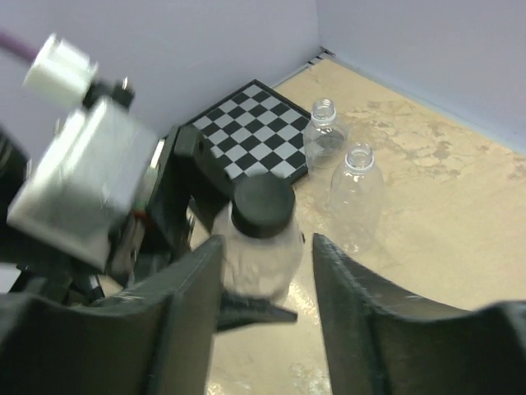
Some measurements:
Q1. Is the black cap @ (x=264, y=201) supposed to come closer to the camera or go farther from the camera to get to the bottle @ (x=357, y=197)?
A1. Farther

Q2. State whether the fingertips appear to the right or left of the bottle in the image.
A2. Left

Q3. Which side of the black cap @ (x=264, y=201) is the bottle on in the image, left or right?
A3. Right

